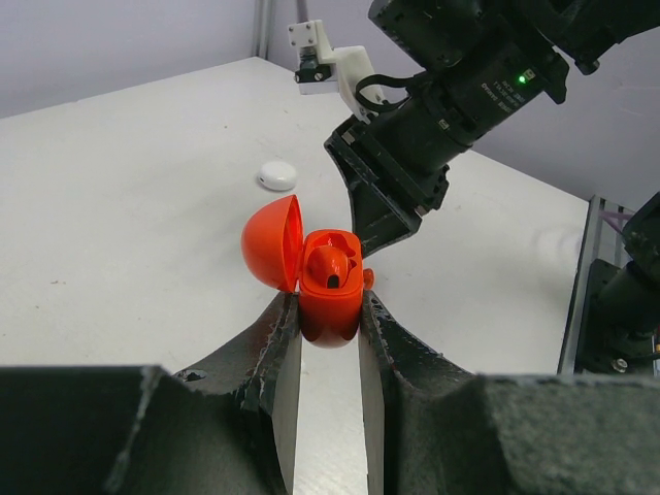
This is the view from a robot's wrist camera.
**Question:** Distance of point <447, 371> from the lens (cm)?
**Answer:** 7.6 cm

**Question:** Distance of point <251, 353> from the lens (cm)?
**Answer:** 8.8 cm

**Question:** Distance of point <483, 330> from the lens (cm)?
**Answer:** 40.3 cm

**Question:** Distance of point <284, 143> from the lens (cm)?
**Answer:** 60.0 cm

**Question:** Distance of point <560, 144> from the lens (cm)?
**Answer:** 67.4 cm

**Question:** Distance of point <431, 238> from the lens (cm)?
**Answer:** 49.7 cm

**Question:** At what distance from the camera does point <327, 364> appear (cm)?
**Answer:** 34.1 cm

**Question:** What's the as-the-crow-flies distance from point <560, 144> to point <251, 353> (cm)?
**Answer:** 74.0 cm

